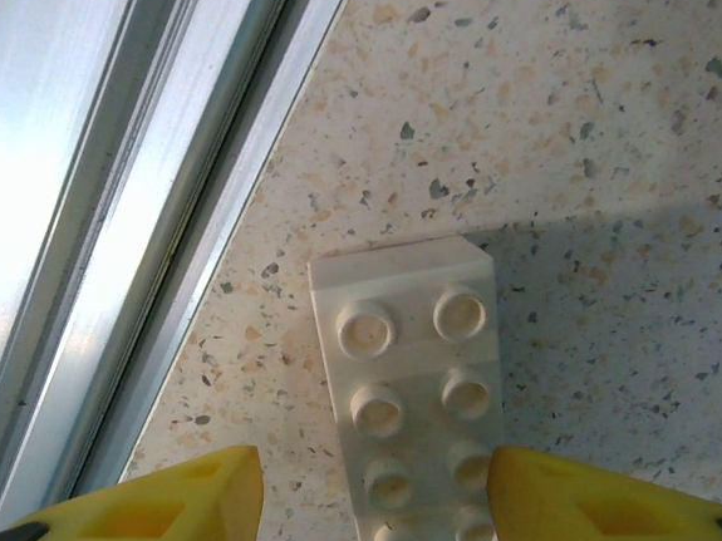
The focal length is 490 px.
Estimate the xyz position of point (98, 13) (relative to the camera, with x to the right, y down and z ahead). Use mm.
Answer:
(-46, -45, 88)

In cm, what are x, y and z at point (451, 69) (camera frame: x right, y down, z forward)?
(1.7, -3.7, 9.2)

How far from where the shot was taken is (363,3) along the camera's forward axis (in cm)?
8.8

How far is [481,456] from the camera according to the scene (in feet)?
0.30

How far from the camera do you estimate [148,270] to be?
104mm

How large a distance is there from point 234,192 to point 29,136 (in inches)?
1.53

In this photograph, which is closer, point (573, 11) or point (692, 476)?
point (573, 11)

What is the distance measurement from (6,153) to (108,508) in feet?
0.23

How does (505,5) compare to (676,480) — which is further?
(676,480)

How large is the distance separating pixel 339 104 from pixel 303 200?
1.9cm

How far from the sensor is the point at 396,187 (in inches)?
3.85

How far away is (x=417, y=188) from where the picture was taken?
9.8cm

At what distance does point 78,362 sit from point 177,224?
38 millimetres

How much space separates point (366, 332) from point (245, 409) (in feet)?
0.14

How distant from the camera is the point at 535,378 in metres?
0.11

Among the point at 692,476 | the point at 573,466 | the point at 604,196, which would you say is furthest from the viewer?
the point at 692,476

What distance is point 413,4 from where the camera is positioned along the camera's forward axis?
8.8cm

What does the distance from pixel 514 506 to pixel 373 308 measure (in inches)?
1.59

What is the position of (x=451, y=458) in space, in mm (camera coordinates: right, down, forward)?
(17, 36, 92)

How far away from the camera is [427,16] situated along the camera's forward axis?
0.09 metres

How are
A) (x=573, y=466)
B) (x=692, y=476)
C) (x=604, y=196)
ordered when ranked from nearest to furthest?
(x=573, y=466) → (x=604, y=196) → (x=692, y=476)

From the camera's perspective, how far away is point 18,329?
0.342ft

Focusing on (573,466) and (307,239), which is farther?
(307,239)
